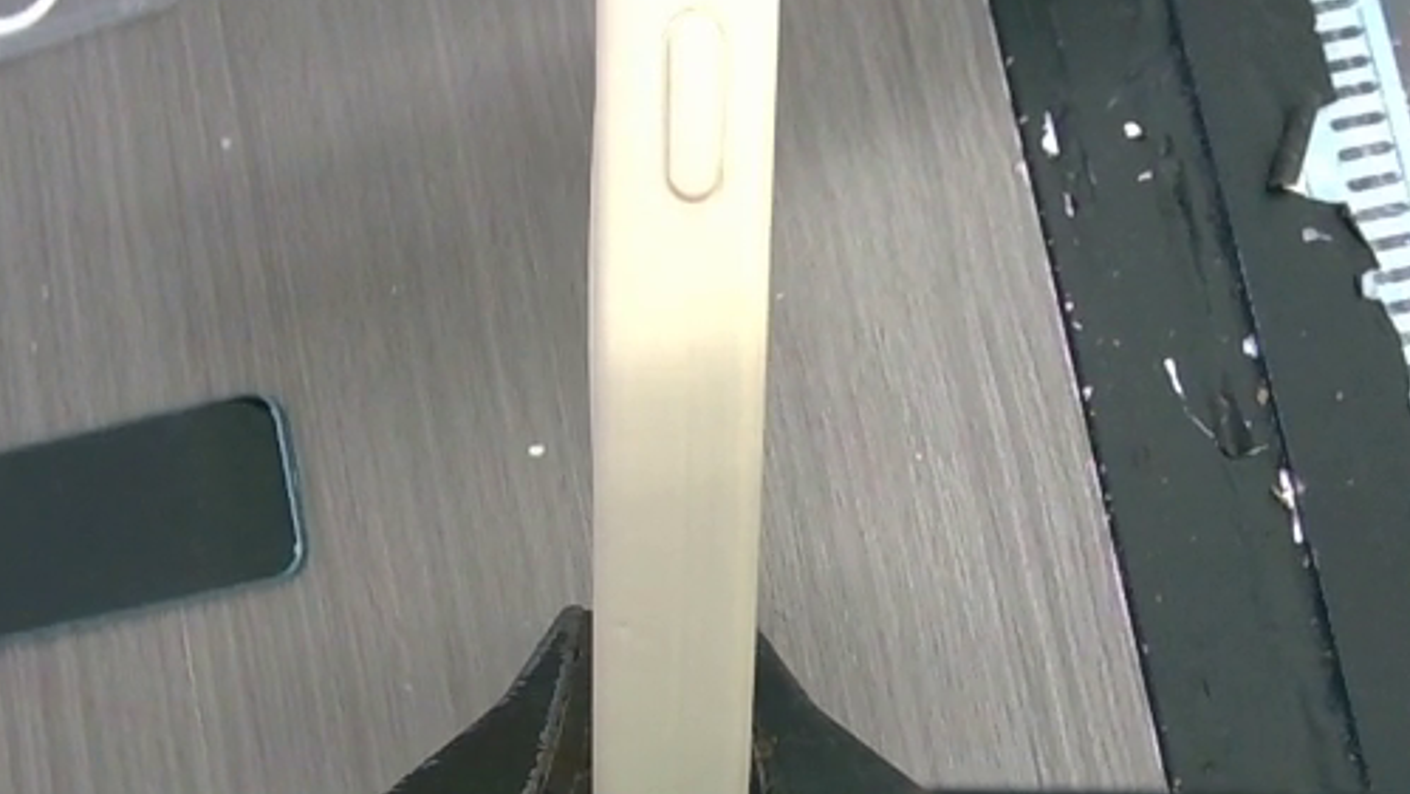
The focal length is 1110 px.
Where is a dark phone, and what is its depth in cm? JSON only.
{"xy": [139, 512], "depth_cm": 40.6}
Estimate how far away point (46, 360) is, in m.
0.422
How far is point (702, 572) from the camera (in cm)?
7.7
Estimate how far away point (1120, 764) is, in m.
0.367
